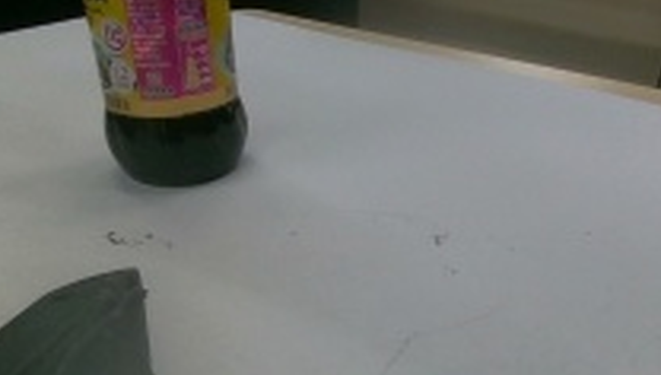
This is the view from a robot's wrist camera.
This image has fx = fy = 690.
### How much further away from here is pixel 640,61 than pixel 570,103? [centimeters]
104.4cm

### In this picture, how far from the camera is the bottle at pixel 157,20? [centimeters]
30.0cm

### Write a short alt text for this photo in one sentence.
A bottle of dark liquid with a pink and yellow label stands on a white tabletop.

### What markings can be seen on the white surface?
Small dark specks and faint scratches

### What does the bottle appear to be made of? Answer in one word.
Plastic

